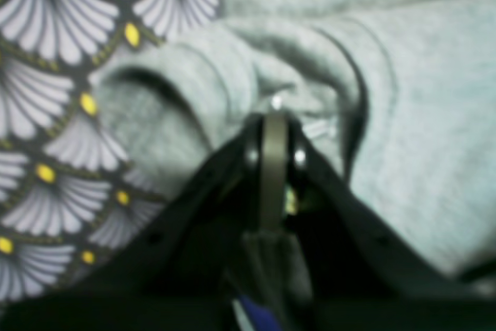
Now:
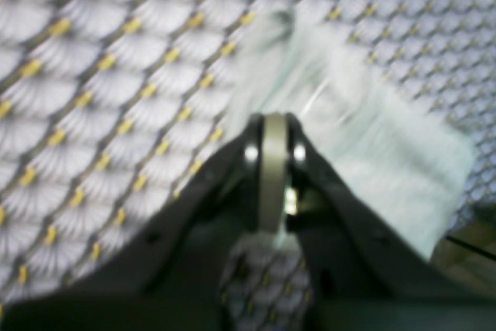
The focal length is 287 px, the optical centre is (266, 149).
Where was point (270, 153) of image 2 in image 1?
moved
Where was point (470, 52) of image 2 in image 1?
out of view
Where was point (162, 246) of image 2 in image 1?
on the gripper
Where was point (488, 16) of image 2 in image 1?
out of view
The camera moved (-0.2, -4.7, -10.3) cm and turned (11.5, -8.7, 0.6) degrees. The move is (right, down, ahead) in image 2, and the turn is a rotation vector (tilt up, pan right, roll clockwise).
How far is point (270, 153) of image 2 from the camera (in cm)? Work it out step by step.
Match in image 1: it moved, so can't triangulate
Depth ~ 9.9 cm
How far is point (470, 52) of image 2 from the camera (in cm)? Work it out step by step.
Match in image 1: out of view, so can't triangulate
Depth ~ 30.4 cm
